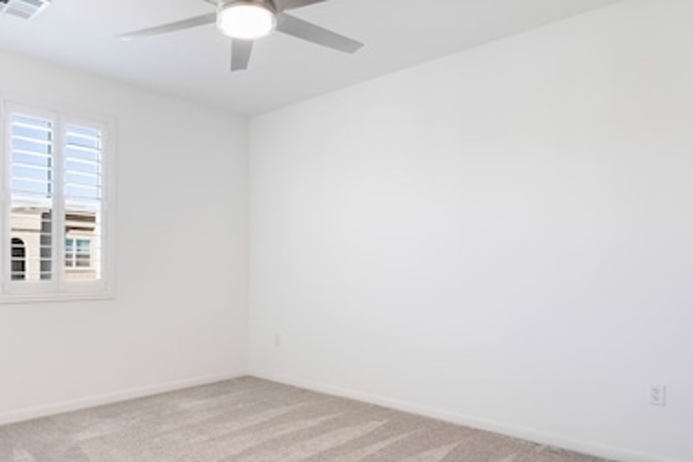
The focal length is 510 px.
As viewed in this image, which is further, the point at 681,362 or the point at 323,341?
the point at 323,341

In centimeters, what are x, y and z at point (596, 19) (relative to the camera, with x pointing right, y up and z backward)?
(153, 132, -364)

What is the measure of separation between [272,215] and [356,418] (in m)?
2.34

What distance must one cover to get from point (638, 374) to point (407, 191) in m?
2.06

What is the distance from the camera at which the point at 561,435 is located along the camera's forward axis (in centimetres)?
355

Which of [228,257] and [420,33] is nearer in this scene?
[420,33]

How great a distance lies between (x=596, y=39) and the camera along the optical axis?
3.63m

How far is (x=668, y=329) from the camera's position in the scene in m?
3.28

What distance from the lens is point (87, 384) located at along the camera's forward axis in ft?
13.1

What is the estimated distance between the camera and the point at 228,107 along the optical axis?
208 inches

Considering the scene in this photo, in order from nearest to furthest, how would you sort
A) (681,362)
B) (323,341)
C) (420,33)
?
(681,362) < (420,33) < (323,341)

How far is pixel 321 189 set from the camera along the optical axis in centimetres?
500

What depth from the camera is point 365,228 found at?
4671 mm

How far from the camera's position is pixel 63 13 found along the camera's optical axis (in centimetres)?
319

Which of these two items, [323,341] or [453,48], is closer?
[453,48]

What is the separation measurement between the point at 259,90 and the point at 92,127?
1543 mm

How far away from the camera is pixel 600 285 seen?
3.51 m

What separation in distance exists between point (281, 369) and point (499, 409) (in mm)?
2233

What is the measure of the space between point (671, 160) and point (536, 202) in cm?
77

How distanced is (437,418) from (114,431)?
247cm

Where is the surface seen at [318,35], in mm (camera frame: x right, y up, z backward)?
(-170, 992, -2718)

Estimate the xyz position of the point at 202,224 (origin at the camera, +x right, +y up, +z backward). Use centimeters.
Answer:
(-150, 6, -509)

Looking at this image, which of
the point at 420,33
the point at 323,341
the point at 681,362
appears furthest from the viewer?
the point at 323,341
